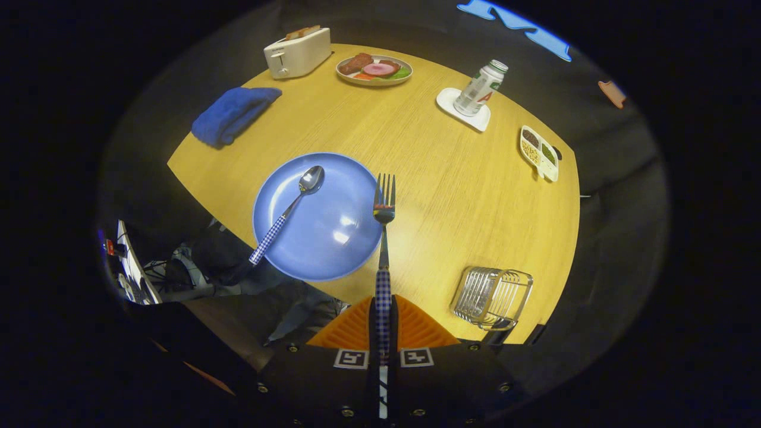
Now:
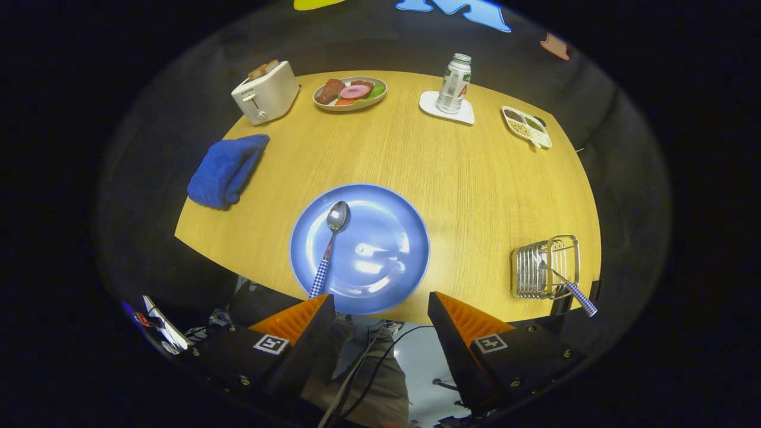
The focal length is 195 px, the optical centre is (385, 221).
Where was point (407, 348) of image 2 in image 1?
hidden
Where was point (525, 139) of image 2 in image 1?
[531, 165]
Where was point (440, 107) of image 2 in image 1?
[457, 106]
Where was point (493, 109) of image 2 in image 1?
[512, 125]
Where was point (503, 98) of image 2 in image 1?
[528, 117]
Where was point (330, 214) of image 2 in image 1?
[305, 175]
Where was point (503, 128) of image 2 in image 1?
[513, 146]
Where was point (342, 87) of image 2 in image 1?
[369, 62]
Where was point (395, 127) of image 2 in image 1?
[403, 112]
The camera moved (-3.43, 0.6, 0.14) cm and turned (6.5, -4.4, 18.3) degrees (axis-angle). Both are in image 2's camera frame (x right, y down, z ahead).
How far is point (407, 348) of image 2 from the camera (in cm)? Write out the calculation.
Same point in image 1: hidden, so can't triangulate
Depth by eye: about 84.8 cm
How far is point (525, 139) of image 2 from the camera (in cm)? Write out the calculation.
Same point in image 1: (531, 165)
Lens distortion: too large to triangulate
Depth by eye: about 36.6 cm
